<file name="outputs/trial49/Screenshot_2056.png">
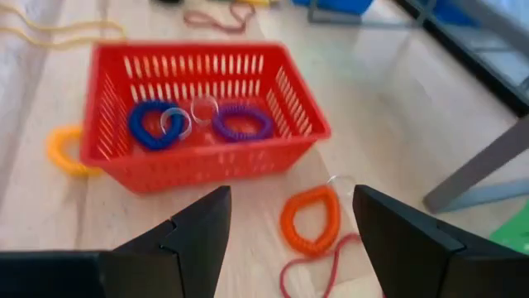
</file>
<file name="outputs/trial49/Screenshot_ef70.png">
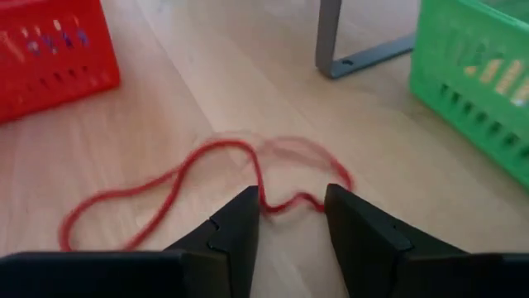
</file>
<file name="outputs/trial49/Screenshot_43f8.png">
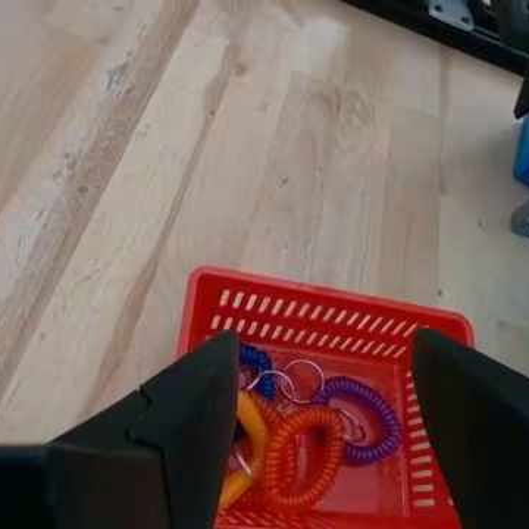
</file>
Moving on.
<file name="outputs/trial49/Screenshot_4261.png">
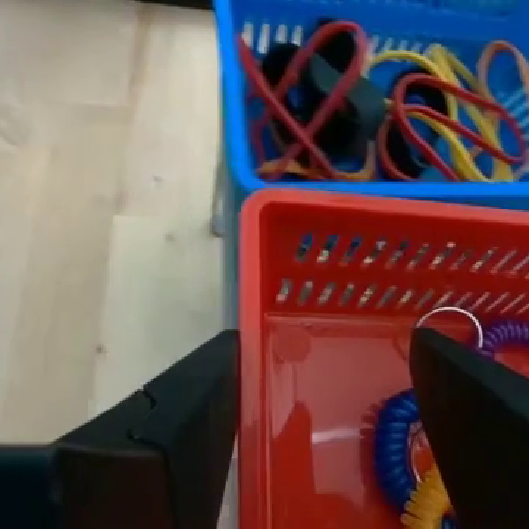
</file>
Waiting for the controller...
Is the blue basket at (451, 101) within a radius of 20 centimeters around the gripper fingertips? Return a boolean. True
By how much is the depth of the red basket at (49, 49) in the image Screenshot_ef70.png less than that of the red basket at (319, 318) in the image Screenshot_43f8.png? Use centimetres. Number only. 12.5
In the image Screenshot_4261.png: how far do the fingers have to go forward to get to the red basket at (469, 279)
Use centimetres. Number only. 4.5
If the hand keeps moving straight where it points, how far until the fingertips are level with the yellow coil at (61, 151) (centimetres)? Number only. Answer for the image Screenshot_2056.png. 9.1
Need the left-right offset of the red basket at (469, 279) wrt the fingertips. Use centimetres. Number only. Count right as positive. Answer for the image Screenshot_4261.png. +5.0
